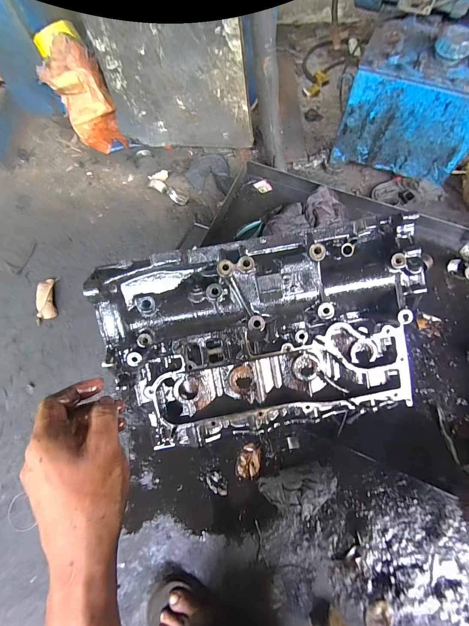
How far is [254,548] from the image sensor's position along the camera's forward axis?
635mm

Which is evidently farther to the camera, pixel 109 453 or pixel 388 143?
pixel 388 143

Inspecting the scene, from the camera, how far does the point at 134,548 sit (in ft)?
2.113

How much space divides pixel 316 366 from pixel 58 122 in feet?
4.208

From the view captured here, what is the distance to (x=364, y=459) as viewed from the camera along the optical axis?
2.265 ft

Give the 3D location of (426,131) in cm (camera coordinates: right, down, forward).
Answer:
(51.8, -49.0, 81.1)

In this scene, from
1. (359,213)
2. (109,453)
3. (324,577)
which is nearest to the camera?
(109,453)

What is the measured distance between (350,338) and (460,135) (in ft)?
2.242

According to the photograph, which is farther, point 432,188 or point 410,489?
point 432,188

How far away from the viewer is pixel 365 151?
0.933 m

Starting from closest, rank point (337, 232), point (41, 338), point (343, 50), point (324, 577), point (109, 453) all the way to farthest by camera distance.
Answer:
1. point (109, 453)
2. point (337, 232)
3. point (324, 577)
4. point (41, 338)
5. point (343, 50)

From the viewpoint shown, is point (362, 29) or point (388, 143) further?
point (362, 29)

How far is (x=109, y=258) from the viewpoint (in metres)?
0.898

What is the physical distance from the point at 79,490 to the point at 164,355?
0.314 meters

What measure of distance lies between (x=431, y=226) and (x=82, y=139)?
1.210 m

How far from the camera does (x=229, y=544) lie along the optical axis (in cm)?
63.5

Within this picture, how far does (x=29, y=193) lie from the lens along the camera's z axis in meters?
0.998

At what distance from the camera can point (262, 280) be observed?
0.420m

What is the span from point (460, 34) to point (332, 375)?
824 mm

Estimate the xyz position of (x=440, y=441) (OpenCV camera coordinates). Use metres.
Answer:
(0.469, 0.292, 0.686)

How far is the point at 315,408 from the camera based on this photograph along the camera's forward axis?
541 millimetres

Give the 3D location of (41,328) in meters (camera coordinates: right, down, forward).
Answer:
(-0.526, 0.042, 0.820)

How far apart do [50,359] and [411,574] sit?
0.961 metres
